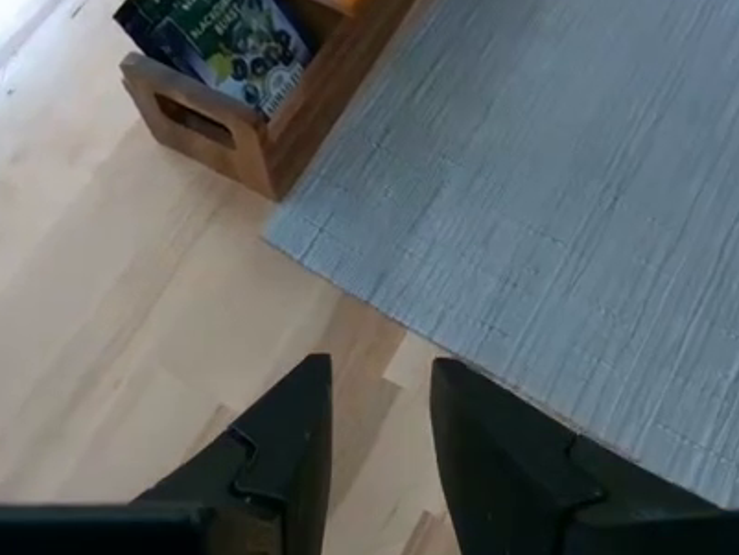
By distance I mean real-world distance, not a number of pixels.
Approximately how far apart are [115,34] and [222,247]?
15.1cm

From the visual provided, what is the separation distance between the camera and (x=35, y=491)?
0.820ft

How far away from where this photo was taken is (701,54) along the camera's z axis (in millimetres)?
353

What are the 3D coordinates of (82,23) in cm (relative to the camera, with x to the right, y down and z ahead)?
(-16.7, -14.8, 33.7)

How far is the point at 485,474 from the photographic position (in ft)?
0.263

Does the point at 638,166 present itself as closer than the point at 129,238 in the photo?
No

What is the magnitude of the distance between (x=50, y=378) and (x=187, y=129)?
0.132 metres

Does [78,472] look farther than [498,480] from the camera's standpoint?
Yes

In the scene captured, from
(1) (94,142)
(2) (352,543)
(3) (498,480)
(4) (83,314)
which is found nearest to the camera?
(3) (498,480)

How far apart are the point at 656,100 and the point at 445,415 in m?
0.308

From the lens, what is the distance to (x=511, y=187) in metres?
0.315

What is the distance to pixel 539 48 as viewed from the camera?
0.347m

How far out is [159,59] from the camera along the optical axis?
0.832 ft

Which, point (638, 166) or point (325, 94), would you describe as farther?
point (638, 166)

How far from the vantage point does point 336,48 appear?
0.282 m

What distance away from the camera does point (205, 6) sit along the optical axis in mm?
260

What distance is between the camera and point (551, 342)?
0.287 meters

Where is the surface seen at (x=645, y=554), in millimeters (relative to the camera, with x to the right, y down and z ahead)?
(22, 22, 49)

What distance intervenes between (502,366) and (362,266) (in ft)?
0.267

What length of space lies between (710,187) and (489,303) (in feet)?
0.454

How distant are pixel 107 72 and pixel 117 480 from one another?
0.219 metres

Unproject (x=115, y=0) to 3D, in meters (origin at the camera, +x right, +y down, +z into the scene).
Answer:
(-0.151, -0.163, 0.344)

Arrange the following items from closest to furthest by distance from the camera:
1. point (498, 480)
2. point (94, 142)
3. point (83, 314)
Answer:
point (498, 480)
point (83, 314)
point (94, 142)
